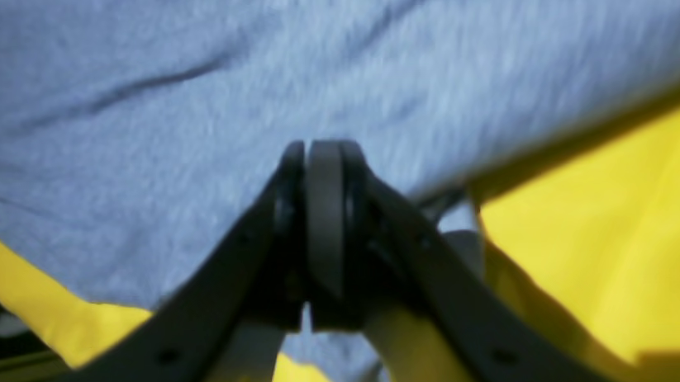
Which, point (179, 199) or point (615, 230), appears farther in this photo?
point (179, 199)

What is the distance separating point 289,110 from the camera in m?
0.245

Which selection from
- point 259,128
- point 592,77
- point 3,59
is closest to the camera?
point 592,77

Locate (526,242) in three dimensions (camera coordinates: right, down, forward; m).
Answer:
(0.079, 0.022, 0.194)

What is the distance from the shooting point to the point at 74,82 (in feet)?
1.031

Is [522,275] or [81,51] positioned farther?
[81,51]

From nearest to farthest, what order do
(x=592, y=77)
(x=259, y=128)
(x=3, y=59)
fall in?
(x=592, y=77)
(x=259, y=128)
(x=3, y=59)

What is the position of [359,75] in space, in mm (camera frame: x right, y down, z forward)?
(10, -59, 233)

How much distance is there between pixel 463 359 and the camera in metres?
0.060

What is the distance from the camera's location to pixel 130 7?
0.304 meters

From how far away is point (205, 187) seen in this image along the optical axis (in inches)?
10.24

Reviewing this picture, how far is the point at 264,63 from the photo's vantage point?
0.257 meters

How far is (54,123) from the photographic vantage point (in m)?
0.316

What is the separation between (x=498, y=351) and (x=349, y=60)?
199mm

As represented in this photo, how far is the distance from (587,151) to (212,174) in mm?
190

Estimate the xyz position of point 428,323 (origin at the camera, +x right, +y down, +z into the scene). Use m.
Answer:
(0.014, 0.021, 0.071)

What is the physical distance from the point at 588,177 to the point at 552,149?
0.018 meters

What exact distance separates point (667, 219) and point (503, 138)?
0.228 feet

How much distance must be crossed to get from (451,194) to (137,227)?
0.625 ft

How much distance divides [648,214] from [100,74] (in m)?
0.324

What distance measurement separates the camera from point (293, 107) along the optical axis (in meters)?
0.244

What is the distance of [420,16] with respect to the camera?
0.223 m

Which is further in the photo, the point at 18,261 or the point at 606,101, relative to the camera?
the point at 18,261
